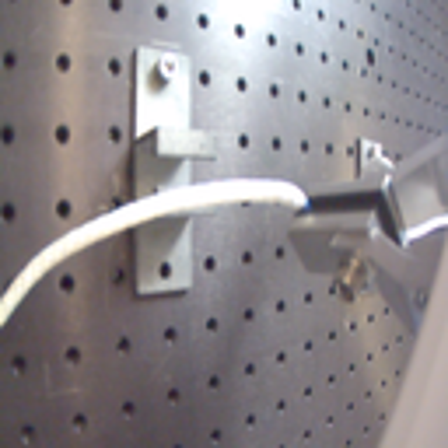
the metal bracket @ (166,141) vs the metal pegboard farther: The metal pegboard.
